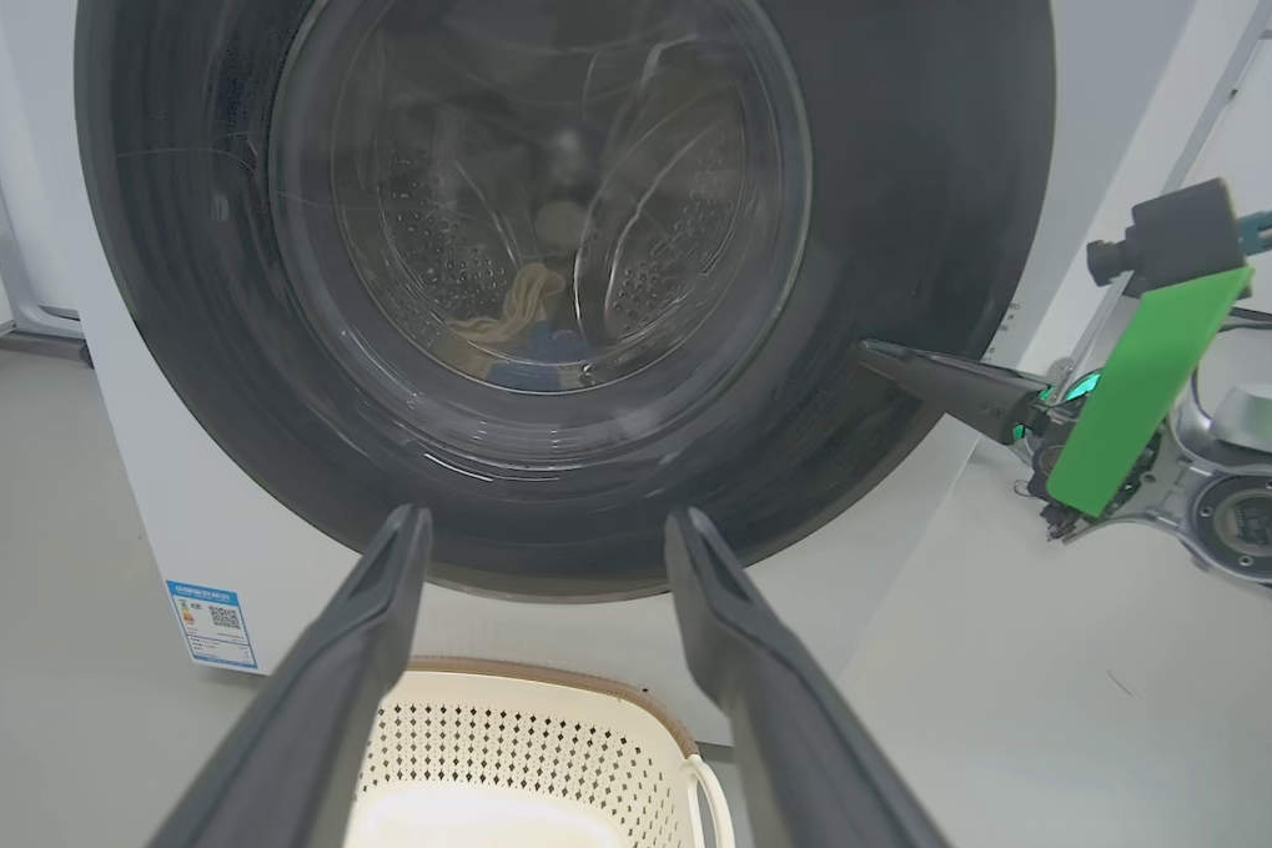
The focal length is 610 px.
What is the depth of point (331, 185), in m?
0.365
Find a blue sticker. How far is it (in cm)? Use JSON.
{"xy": [212, 622], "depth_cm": 55.9}
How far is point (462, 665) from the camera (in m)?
0.490
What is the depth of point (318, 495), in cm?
41.5
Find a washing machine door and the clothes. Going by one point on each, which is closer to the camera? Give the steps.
Washing machine door: pixel (186, 312), depth ≈ 35.4 cm
Clothes: pixel (511, 319), depth ≈ 41.9 cm
Comparison: 35.4 < 41.9
Closer: washing machine door
